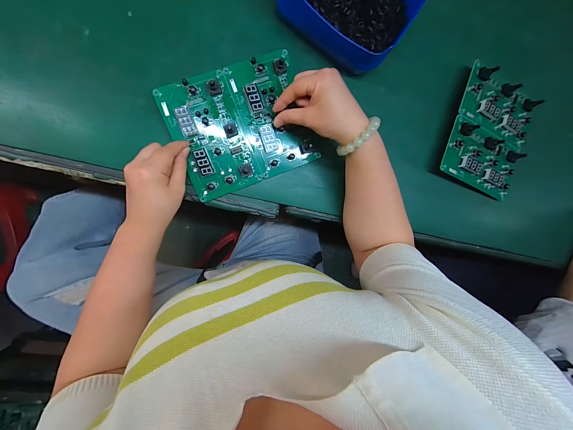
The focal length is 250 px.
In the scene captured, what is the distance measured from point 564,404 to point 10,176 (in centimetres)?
135.1

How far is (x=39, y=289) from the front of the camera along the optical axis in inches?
17.58

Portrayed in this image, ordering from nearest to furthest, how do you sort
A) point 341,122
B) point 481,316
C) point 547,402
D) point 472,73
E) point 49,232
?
1. point 547,402
2. point 481,316
3. point 341,122
4. point 472,73
5. point 49,232

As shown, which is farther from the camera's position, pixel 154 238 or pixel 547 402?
pixel 154 238

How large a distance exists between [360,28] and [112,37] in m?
0.366

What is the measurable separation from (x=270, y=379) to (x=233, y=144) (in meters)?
0.304

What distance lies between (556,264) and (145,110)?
2.817ft

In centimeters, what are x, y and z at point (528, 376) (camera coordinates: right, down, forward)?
(15.1, 10.1, 15.5)

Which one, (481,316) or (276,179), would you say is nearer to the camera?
(481,316)

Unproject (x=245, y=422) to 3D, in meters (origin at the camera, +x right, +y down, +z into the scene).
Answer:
(-0.028, 0.145, 0.174)

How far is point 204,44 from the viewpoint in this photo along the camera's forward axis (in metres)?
0.383

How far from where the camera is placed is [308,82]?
30.5 cm

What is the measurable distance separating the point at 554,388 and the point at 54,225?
78.9 cm

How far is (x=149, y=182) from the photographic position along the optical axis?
0.975 feet

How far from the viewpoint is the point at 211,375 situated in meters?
0.192

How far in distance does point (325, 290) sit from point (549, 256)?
69.2 cm

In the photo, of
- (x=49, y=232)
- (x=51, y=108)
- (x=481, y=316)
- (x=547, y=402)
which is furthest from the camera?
(x=49, y=232)

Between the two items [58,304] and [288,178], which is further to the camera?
[58,304]

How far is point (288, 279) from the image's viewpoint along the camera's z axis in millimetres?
266

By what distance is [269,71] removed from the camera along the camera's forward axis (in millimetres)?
372

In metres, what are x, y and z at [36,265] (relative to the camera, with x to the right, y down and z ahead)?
(-0.465, 0.094, 0.462)

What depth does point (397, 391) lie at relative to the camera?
151 millimetres

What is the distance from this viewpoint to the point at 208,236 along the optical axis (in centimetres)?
103.4
